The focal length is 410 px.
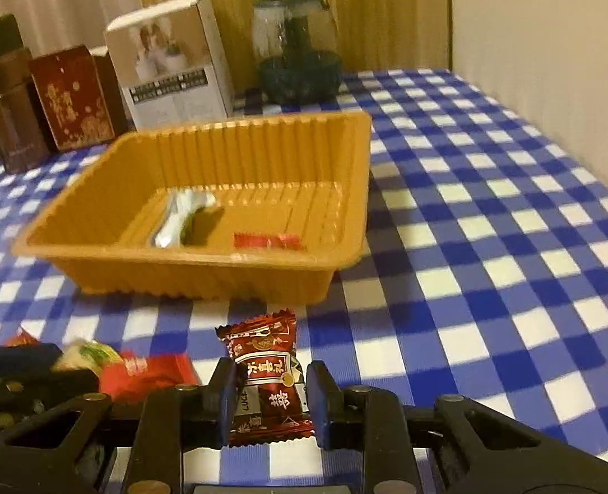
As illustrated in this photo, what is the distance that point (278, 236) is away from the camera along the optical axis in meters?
0.33

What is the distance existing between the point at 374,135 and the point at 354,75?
24.7cm

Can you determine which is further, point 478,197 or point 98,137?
point 98,137

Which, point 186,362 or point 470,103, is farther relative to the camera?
point 470,103

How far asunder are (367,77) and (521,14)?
0.29m

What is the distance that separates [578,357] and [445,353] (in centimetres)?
9.3

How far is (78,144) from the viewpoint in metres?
0.58

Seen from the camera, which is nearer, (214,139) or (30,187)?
(214,139)

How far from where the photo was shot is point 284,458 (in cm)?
20.1

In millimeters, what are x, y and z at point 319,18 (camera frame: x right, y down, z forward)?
(25, -312, 513)

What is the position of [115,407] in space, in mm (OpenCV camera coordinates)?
(-42, 36, 82)

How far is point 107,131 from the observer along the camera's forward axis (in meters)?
0.57

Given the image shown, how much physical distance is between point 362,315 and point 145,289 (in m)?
0.16

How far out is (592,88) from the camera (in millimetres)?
350

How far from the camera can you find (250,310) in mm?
289

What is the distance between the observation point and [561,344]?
23.2cm

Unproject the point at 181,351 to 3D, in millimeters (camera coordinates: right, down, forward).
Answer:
(-81, 70, 266)

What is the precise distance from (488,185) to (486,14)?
1.097 feet

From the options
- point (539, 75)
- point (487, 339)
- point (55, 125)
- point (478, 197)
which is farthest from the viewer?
point (55, 125)

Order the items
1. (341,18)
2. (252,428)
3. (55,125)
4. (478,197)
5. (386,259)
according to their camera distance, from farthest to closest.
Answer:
(341,18)
(55,125)
(478,197)
(386,259)
(252,428)

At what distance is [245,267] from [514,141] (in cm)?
37.6

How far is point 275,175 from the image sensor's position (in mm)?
415

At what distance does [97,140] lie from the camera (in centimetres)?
57.8
